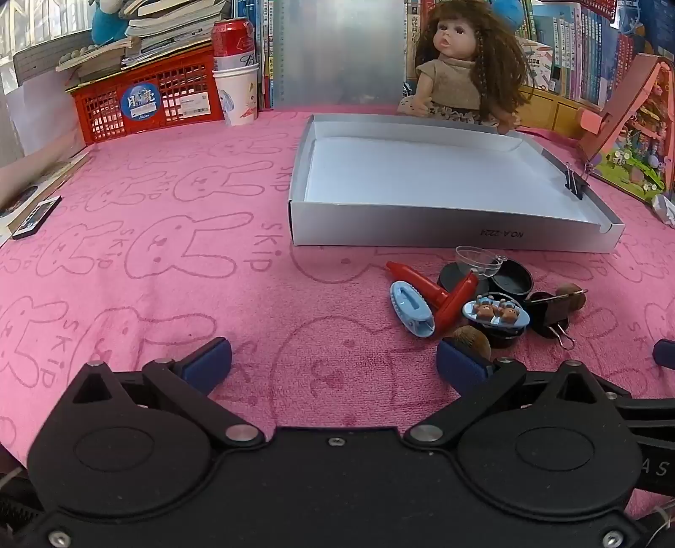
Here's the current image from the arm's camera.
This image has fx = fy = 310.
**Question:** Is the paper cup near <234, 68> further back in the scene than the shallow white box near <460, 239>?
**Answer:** yep

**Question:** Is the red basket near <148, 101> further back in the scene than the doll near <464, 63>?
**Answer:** yep

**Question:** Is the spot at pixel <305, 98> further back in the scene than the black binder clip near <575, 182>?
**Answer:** yep

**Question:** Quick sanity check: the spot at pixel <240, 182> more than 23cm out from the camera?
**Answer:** yep

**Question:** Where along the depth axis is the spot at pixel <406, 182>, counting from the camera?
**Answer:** about 29.2cm

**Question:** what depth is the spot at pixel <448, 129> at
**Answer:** about 36.7cm

